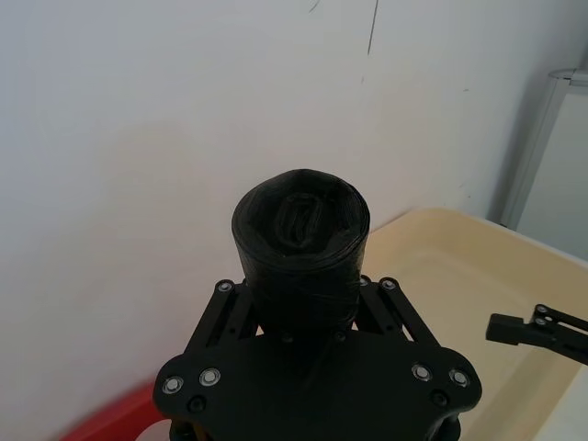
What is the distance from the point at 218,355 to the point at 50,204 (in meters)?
0.170

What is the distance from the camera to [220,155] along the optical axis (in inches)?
11.05

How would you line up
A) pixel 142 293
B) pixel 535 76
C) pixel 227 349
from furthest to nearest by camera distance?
pixel 535 76 → pixel 142 293 → pixel 227 349

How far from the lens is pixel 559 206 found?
789 millimetres

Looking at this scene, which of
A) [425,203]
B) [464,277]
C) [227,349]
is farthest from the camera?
[425,203]

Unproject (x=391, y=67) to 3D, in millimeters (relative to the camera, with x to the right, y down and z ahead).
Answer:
(103, -161, 375)

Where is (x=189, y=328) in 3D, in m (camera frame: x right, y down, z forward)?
(-0.097, 0.100, 0.339)

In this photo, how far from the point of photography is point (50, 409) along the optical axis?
0.894 ft

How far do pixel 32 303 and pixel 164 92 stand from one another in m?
0.162

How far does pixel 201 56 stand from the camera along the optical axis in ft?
0.779

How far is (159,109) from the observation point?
0.234 m

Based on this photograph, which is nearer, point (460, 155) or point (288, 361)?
point (288, 361)

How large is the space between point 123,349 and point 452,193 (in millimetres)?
568

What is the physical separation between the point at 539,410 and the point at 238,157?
0.340 m

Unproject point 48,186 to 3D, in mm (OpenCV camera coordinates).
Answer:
(-144, -21, 210)

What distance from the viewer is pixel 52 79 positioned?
190mm

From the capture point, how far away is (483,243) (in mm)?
514

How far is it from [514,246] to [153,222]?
0.460 metres

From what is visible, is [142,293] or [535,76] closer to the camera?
[142,293]

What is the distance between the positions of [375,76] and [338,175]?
0.106 meters

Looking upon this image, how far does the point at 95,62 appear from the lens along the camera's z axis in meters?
0.199

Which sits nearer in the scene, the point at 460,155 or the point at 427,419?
the point at 427,419

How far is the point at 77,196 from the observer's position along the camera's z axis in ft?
0.733
